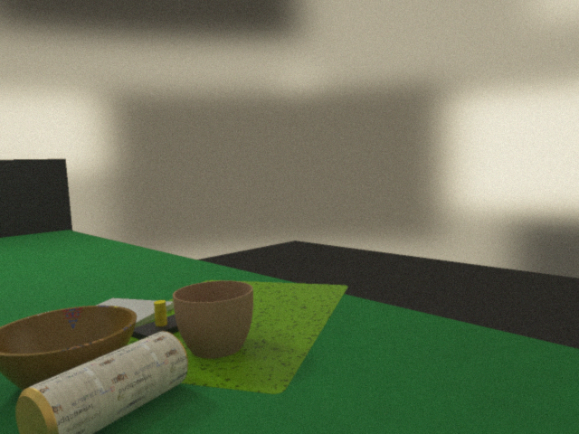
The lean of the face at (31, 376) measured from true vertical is 29°.
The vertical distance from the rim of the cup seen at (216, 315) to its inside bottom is 2.5 inches.
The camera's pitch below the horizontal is 6°.
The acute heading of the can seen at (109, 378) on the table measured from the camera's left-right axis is 57°.
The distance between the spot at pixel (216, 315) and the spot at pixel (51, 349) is 7.5 inches.
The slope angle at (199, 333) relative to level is 79°.
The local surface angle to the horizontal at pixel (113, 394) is 76°.
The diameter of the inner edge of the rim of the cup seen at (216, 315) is 3.4 inches.
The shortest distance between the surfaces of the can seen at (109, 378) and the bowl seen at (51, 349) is 0.5 inches.
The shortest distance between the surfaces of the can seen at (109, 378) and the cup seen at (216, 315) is 1.6 inches.
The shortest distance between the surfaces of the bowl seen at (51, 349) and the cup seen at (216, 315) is 1.6 inches.
